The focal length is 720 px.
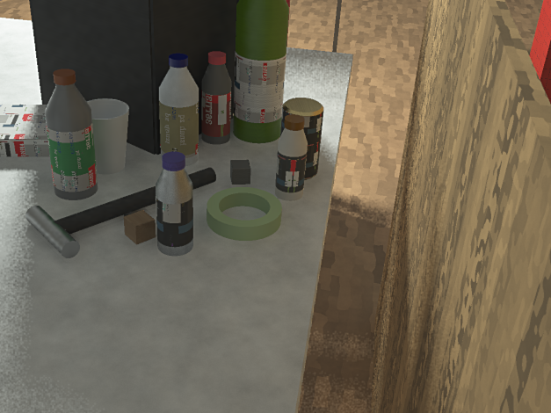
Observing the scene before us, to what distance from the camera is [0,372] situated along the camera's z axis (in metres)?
0.79

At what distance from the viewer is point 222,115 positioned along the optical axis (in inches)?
49.38

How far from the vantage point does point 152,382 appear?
0.79 meters

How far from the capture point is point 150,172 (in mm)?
1183

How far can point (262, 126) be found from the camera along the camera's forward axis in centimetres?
127.7

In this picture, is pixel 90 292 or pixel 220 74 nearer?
pixel 90 292

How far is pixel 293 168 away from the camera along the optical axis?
3.612 ft

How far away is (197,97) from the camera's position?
1163 mm

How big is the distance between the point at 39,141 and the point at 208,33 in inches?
13.22

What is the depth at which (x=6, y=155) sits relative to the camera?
1.20 m

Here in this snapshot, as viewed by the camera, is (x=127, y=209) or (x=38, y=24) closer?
(x=127, y=209)

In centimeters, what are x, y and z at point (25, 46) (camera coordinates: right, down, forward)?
(-56.8, -36.4, 163.9)

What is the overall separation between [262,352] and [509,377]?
37.7 cm

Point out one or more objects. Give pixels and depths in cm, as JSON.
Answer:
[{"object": "bottle", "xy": [174, 206], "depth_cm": 95.0}, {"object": "cup", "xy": [109, 134], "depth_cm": 112.5}, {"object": "hammer", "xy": [98, 214], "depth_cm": 103.2}]

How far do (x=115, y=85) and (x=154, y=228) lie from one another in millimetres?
330

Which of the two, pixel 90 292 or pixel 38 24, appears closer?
pixel 90 292

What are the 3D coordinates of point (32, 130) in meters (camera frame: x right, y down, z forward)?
(-0.408, -0.128, 1.216)

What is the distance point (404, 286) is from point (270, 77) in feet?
1.52
